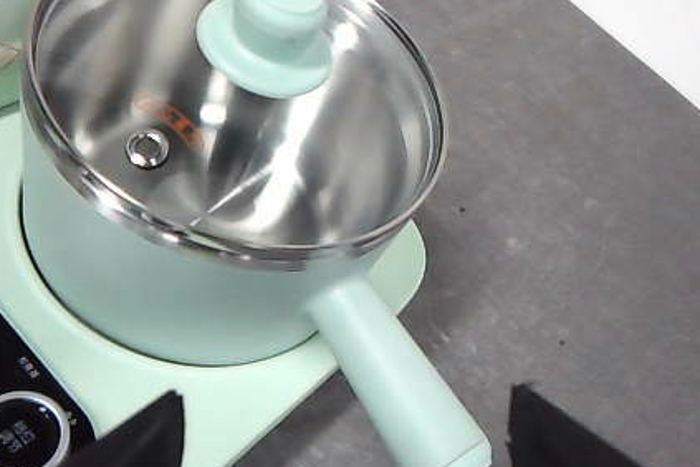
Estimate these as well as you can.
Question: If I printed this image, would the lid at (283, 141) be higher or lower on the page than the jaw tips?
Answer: Higher.

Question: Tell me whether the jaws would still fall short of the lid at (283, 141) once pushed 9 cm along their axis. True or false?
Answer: True.

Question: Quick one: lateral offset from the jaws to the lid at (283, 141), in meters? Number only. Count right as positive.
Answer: -0.027

